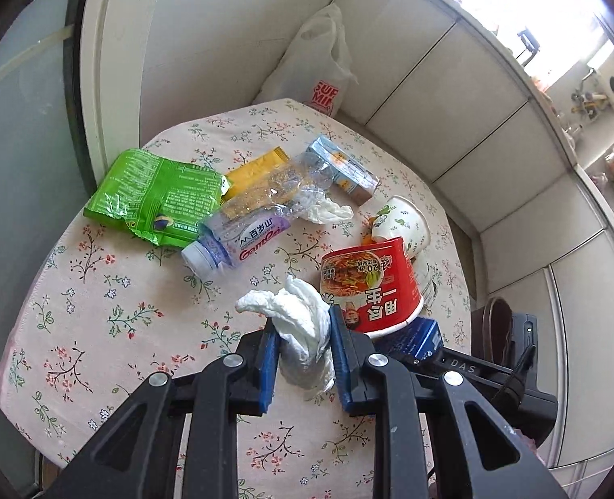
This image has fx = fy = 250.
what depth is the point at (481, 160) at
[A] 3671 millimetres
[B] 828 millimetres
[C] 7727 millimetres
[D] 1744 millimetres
B

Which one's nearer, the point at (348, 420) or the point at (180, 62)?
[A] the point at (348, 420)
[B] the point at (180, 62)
A

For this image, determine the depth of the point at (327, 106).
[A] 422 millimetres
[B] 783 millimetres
B

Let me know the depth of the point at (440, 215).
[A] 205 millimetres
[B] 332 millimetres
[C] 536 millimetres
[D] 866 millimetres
C

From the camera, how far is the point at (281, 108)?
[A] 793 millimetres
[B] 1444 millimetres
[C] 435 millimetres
C

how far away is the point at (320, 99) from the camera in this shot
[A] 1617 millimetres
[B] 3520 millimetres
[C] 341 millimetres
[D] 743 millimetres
D

